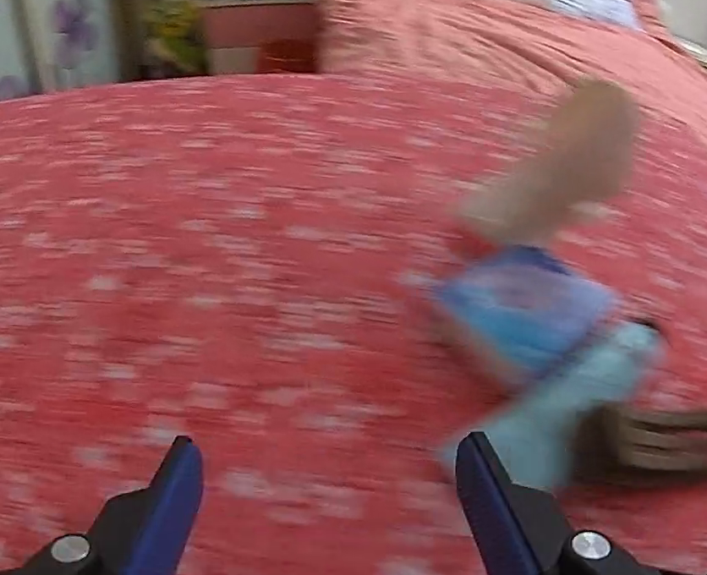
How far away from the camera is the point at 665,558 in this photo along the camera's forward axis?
0.149 m

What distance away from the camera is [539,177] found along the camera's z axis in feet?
0.684

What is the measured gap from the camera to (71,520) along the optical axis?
5.78 inches

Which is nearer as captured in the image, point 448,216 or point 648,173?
point 448,216

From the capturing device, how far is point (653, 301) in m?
0.246

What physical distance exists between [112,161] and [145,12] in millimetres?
1950

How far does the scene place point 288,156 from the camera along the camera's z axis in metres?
0.313

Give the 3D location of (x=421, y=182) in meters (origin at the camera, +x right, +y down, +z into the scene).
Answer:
(0.040, -0.062, 0.301)

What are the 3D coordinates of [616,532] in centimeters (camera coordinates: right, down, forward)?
(9.7, 8.7, 15.7)

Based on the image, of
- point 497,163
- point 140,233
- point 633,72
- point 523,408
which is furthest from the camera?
point 633,72

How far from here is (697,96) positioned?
50.84 inches

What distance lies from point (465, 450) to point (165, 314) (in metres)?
0.154

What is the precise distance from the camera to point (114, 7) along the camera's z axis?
1748 mm

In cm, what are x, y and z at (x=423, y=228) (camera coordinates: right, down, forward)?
(3.6, -3.1, 27.0)

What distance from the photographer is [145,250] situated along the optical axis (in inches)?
9.68

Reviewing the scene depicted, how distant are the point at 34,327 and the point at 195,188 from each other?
0.122m

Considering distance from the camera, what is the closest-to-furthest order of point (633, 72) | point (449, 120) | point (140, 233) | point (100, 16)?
point (140, 233)
point (449, 120)
point (633, 72)
point (100, 16)

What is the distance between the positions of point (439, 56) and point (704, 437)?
1.178 metres

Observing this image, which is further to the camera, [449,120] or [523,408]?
[449,120]

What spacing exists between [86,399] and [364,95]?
300mm

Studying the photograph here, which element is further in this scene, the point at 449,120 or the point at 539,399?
the point at 449,120

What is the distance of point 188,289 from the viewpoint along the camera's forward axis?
8.99 inches

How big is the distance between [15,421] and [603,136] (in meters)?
0.256
